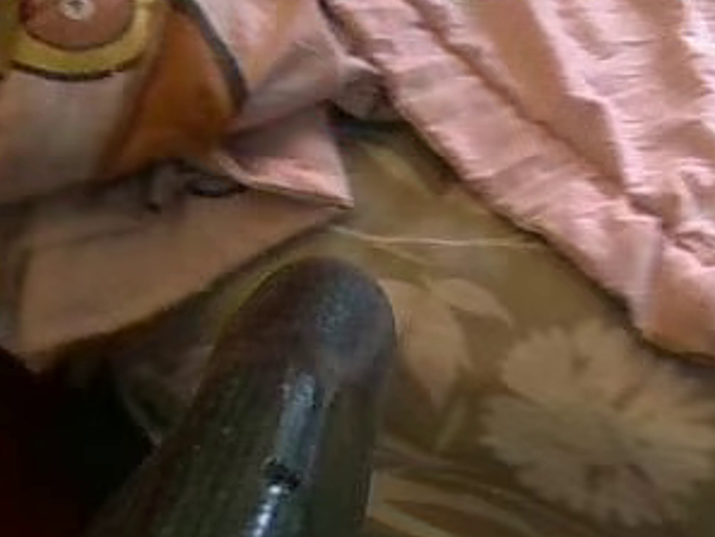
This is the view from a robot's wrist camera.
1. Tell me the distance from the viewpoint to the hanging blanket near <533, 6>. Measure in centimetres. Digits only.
52.1
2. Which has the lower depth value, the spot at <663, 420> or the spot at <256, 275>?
spot at <663, 420>
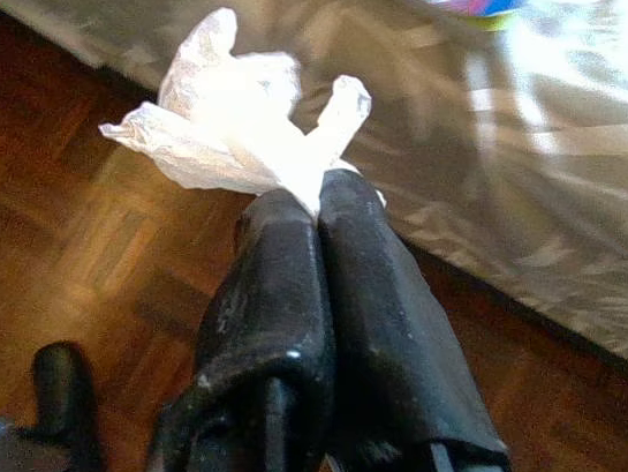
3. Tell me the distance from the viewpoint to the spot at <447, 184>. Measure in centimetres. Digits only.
33.2
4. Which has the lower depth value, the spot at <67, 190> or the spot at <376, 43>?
spot at <376, 43>
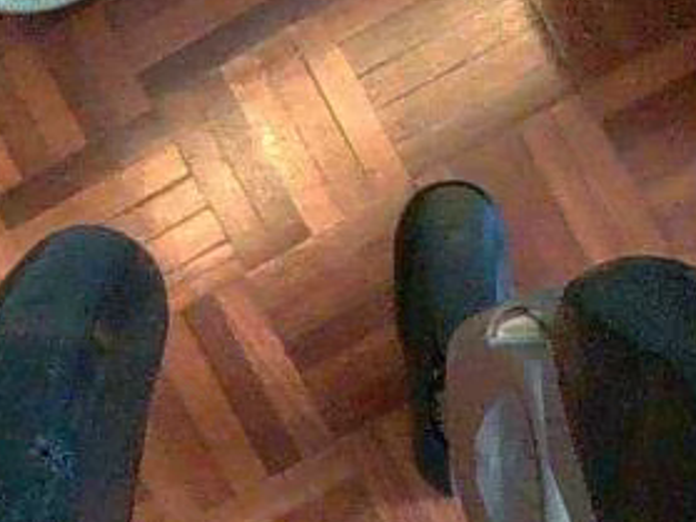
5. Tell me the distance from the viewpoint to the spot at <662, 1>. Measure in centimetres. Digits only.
64.9
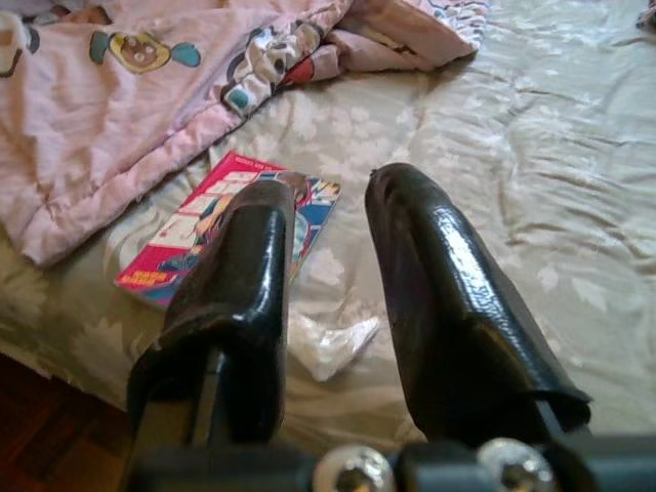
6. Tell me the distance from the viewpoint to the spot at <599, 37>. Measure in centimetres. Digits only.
78.9
